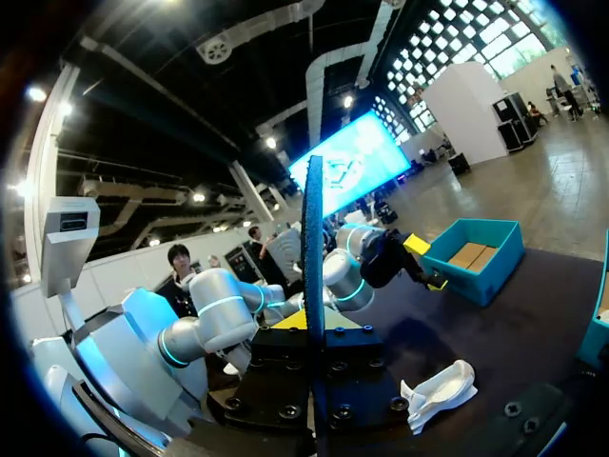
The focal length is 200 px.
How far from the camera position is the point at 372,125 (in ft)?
5.118

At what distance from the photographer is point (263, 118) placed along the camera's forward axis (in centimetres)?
535.4

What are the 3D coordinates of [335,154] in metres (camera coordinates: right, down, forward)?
(0.164, -0.740, 1.766)

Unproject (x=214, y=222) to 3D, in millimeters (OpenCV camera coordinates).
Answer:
(-3517, -402, 6200)

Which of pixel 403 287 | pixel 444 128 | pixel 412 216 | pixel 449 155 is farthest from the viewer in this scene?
pixel 449 155

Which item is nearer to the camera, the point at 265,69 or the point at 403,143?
the point at 265,69

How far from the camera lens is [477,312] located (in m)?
0.452

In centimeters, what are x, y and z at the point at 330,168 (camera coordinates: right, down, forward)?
(12.1, -61.3, 182.3)

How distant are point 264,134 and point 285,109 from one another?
44.77 inches

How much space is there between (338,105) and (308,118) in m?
1.268

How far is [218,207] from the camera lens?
6.440m

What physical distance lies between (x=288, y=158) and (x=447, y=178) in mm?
5597

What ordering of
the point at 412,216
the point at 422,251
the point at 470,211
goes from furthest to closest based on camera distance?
the point at 412,216, the point at 470,211, the point at 422,251

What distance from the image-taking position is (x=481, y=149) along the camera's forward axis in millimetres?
3569

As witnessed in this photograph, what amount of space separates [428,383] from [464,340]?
0.692ft

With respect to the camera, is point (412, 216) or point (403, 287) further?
point (412, 216)

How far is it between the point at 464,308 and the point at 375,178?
142.3cm

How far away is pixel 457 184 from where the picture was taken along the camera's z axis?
3858mm

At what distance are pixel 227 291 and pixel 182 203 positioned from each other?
661.4 cm

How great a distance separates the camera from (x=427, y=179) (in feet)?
18.349

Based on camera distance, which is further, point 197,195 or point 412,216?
point 197,195

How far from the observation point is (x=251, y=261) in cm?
484.2

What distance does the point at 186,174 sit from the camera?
16.755 feet
